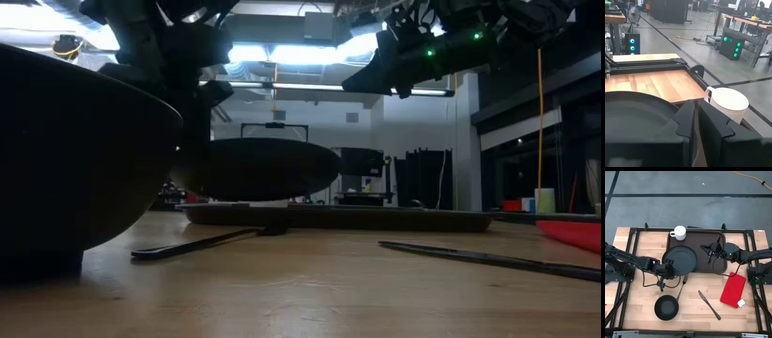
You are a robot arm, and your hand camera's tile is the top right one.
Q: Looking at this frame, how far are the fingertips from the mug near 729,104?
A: 24.8 cm
